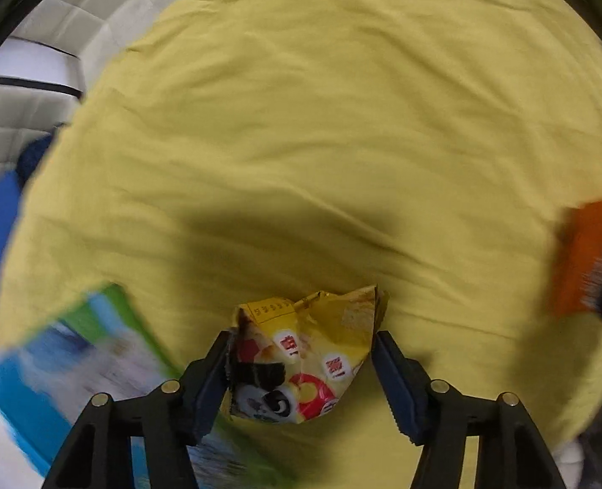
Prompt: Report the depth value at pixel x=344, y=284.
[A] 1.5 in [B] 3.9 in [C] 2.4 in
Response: B

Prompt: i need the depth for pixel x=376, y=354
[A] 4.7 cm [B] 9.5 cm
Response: B

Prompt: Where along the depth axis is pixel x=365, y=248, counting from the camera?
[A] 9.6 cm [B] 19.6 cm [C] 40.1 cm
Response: A

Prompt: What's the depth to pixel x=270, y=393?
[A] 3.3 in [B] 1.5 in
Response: A

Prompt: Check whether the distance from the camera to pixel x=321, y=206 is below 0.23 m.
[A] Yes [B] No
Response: A

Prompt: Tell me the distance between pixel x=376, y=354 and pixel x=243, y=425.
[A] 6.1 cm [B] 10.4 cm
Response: B

